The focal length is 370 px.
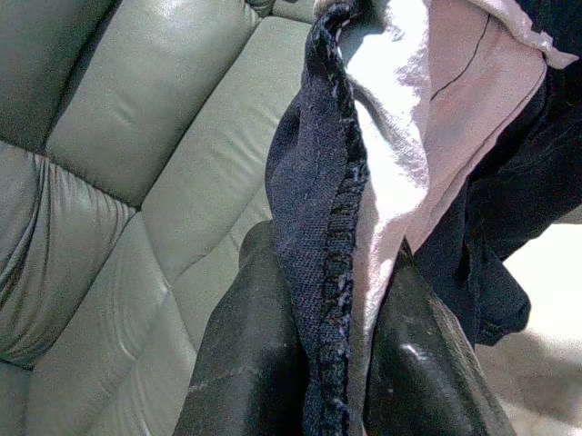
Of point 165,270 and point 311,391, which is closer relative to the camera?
point 311,391

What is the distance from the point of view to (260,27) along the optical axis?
75.6 centimetres

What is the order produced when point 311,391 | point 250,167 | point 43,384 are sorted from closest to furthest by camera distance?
point 311,391
point 250,167
point 43,384

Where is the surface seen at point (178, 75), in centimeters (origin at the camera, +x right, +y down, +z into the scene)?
(-23.2, -28.6, 74.0)

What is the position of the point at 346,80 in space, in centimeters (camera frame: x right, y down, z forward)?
(0.9, -2.3, 6.1)

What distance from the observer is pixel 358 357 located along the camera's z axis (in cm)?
6.1

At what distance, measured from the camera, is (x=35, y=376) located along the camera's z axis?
88.7 cm

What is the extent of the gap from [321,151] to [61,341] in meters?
1.011

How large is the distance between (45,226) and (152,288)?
1.010 feet

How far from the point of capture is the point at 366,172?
0.062 m

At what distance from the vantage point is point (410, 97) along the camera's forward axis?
6.5 centimetres

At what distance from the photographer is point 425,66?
6.5 cm

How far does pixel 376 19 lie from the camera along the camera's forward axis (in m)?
0.065

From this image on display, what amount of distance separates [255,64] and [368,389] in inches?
28.33

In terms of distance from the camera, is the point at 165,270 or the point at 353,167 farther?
the point at 165,270

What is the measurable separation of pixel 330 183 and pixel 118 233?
896mm

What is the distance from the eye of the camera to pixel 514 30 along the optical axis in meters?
0.102

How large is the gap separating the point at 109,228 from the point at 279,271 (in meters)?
0.886

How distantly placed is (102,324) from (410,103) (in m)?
0.857

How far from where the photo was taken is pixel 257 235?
8.5 centimetres

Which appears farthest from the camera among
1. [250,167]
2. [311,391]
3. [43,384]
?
[43,384]

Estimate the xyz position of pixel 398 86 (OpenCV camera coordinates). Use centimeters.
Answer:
(1.8, -2.3, 6.4)
